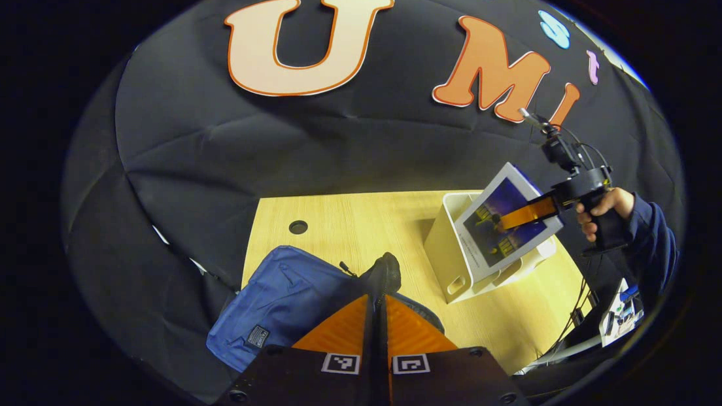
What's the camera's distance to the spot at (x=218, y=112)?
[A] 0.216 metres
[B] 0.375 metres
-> B
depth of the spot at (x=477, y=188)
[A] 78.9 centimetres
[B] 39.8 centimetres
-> A
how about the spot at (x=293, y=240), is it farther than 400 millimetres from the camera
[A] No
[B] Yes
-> B
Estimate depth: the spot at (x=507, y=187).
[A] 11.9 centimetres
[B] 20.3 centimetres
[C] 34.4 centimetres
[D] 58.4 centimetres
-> C
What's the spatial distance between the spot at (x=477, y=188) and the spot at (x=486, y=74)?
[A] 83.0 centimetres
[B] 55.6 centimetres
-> B
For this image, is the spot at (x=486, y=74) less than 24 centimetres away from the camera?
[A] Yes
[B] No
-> B
